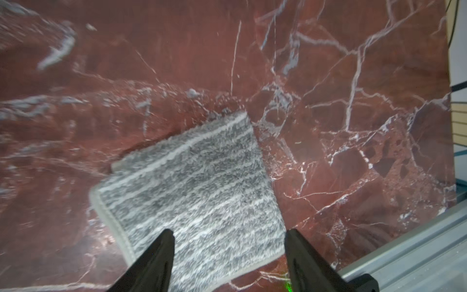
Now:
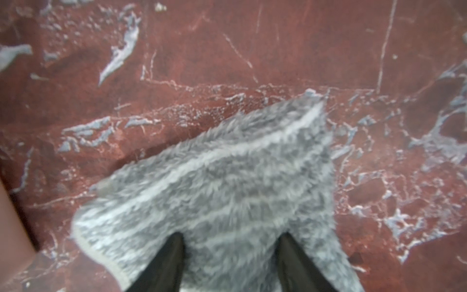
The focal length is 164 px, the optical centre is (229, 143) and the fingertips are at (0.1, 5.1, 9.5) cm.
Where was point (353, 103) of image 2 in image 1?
[218, 99]
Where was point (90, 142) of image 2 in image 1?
[26, 113]
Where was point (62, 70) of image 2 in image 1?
[6, 58]
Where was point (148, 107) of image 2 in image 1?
[79, 91]
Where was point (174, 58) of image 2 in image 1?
[100, 60]
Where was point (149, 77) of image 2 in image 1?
[81, 71]
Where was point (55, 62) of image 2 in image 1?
[1, 52]
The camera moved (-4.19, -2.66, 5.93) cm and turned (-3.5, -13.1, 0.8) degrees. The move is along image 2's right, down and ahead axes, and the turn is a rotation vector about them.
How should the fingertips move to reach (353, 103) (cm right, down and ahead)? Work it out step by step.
In image 1: (218, 99)
Lens distortion: small
Corrected for the turn = (218, 99) rotated by (3.5, 13.1, -0.8) degrees = (255, 87)
Shift in x = 255 − 353 = -98 px
Pixels from centre = 255 − 229 = 26 px
Depth = (focal length × move right − pixels from centre × move ahead) / shift = (164 × (-4.19) − 26 × 5.93) / (-98) = (-687.16 − 154.18) / (-98) = -841.34 / (-98) = 8.6 cm
Right of the camera = (x − centre x) × depth / focal length = (353 − 229) × 8.6 / 164 = 6.5 cm
Down from the camera = (y − centre y) × depth / focal length = (103 − 143) × 8.6 / 164 = -2.1 cm
Offset = (right, down, depth) − fingertips = (6.5, -2.1, 8.6) − (0.1, 5.1, 9.5) = (6.4, -7.2, -0.9) cm
Would the fingertips close on that exact spot? no
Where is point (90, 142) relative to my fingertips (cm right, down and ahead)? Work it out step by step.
In image 1: (26, 113)
Lens distortion: small, but non-square pixels can throw off triangulation
Depth ≈ 9.2 cm
Right of the camera = (x − centre x) × depth / focal length = (90 − 229) × 9.2 / 164 = -7.8 cm
Down from the camera = (y − centre y) × depth / focal length = (142 − 143) × 9.2 / 164 = -0.1 cm
Offset = (right, down, depth) − fingertips = (-7.8, -0.1, 9.2) − (0.1, 5.1, 9.5) = (-7.9, -5.2, -0.3) cm
Would the fingertips close on that exact spot? no
